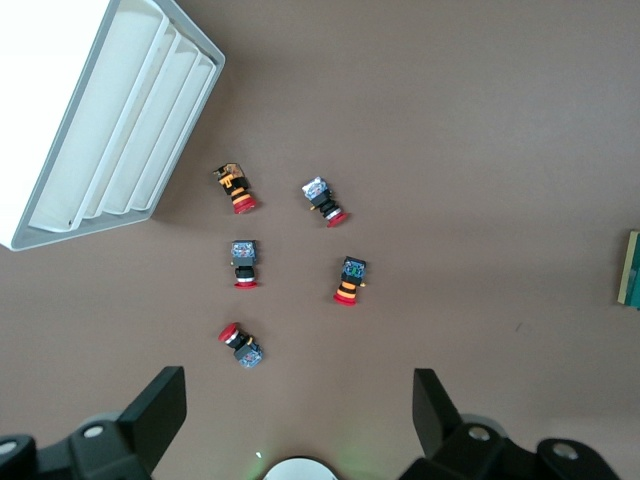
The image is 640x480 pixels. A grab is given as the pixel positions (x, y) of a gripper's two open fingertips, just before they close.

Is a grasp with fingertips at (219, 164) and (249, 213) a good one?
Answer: Yes

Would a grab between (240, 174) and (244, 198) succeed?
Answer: No

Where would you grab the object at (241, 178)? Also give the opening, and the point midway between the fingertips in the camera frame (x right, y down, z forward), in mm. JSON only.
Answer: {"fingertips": [[223, 194], [251, 180]], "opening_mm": 50, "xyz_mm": [-136, -91, 617]}

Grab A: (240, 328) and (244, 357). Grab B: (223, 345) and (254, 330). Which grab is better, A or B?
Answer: B

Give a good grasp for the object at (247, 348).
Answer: [[232, 352], [254, 333]]

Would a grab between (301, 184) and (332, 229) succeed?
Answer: Yes

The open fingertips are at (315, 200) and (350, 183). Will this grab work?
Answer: No

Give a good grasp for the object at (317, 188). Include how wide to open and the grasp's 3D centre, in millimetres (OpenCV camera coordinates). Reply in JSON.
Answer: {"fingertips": [[311, 211], [339, 192]], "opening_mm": 54, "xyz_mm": [3, -67, 619]}

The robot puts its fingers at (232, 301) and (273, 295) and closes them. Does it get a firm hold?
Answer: No

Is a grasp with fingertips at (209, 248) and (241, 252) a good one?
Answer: No

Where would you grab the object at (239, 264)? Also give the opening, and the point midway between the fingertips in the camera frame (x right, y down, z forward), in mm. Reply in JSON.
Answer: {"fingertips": [[230, 262], [262, 263]], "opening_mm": 54, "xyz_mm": [-126, 31, 638]}

